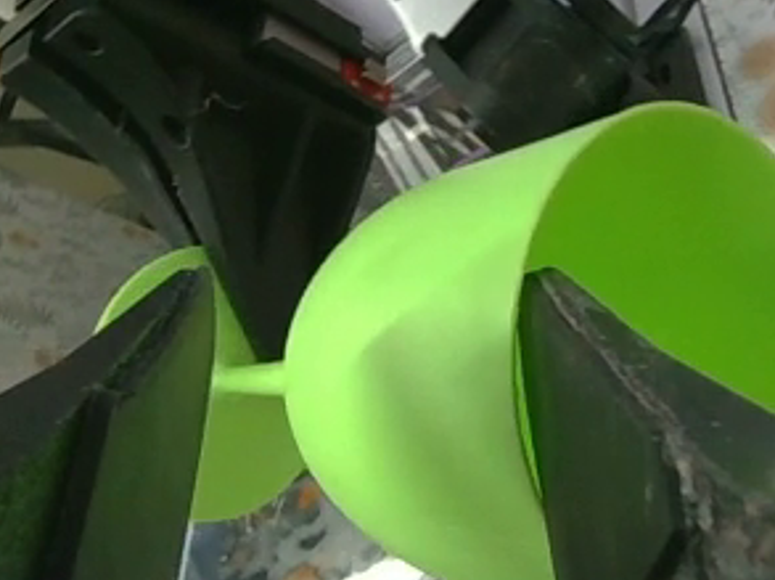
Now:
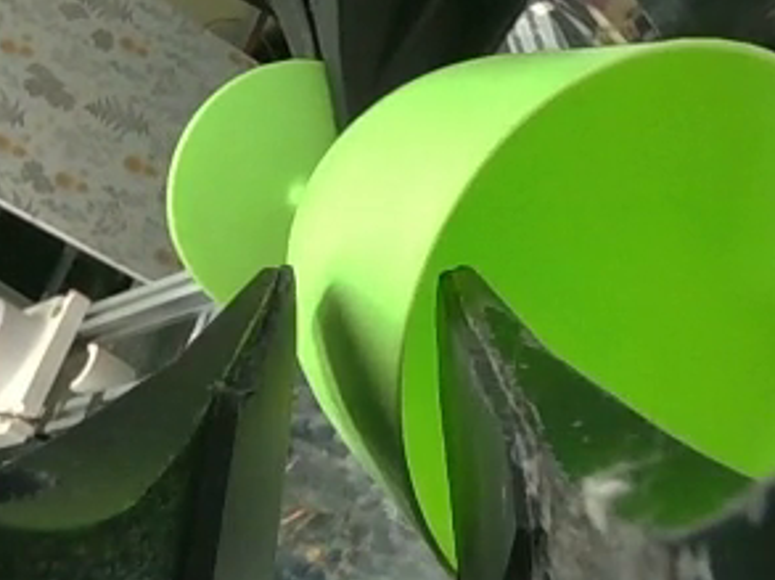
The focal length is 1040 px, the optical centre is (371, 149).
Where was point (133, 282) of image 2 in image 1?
hidden
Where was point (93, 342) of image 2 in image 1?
hidden
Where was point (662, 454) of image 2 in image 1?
on the gripper
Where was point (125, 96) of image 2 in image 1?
[23, 291]
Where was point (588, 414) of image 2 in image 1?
on the gripper
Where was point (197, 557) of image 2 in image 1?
on the gripper
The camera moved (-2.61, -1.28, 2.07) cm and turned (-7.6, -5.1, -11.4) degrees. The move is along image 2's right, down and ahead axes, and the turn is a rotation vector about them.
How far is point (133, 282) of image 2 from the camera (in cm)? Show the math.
In image 1: hidden, so can't triangulate
Depth by eye ≈ 234.8 cm
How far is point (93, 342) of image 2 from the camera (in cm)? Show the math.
In image 1: hidden, so can't triangulate
Depth by eye ≈ 97.2 cm
